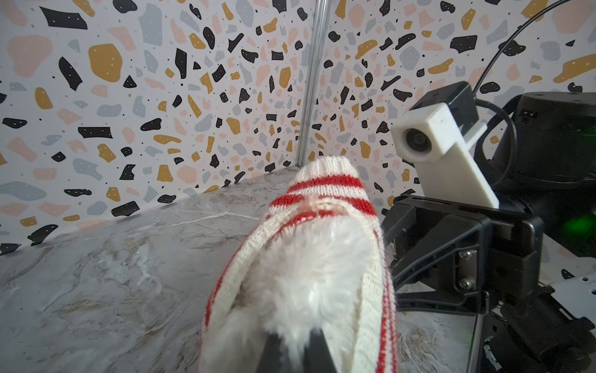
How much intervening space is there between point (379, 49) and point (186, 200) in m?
0.76

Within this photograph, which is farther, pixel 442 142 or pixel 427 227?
pixel 427 227

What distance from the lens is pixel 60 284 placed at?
1.246 ft

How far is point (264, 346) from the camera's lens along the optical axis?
77mm

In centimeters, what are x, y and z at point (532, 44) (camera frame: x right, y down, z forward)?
(54.8, -32.7, 48.1)

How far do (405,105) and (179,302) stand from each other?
2.572 feet

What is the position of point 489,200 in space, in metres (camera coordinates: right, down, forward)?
(0.141, 0.003, 0.150)

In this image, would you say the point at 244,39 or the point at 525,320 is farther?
the point at 244,39

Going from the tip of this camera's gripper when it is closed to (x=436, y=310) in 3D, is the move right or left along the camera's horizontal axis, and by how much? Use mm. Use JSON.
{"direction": "right", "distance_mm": 101}

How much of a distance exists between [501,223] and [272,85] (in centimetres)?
73.0

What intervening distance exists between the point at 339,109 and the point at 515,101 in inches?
26.85

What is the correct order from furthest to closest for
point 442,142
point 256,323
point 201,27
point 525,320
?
point 201,27
point 525,320
point 442,142
point 256,323

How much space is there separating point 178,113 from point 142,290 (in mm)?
406

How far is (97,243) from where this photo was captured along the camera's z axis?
461 mm

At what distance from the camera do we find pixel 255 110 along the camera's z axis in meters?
0.72

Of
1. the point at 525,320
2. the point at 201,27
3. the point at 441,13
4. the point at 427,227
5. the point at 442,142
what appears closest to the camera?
the point at 442,142

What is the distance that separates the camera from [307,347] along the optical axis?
6.7 centimetres

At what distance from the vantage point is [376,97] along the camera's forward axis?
720mm

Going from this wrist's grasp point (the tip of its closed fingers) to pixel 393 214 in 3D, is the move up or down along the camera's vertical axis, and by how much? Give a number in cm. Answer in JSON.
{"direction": "up", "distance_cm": 3.6}

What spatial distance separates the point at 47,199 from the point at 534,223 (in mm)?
743

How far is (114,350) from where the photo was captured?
1.021ft

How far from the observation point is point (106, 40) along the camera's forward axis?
41.5 cm

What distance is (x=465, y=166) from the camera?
0.15m

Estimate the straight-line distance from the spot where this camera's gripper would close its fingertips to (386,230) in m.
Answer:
0.11

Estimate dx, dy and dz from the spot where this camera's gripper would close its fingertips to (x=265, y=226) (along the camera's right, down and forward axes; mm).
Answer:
(-15, -35, 19)

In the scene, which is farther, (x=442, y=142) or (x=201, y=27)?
(x=201, y=27)

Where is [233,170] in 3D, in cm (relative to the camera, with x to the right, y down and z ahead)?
(-22.0, -8.6, 75.5)
